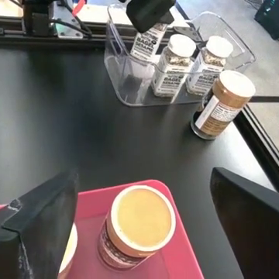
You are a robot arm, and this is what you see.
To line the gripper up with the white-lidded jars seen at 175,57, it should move 7.0 cm to the right and 3.3 cm up.
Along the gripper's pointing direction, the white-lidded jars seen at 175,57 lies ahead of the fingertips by 34.7 cm.
